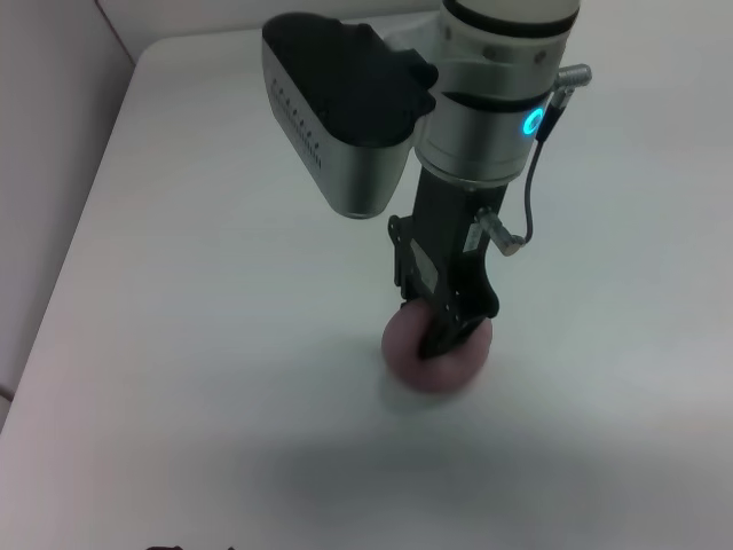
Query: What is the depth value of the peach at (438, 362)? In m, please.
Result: About 0.478 m.
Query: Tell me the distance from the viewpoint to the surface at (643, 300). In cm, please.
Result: About 50.3 cm.
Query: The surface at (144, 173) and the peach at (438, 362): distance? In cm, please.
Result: 31.5 cm or so.
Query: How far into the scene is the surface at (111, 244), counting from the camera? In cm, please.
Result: Maybe 59.0 cm.
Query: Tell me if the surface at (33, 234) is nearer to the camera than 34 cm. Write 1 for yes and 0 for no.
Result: 0
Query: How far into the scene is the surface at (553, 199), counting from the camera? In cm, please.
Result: Roughly 54.3 cm from the viewpoint.
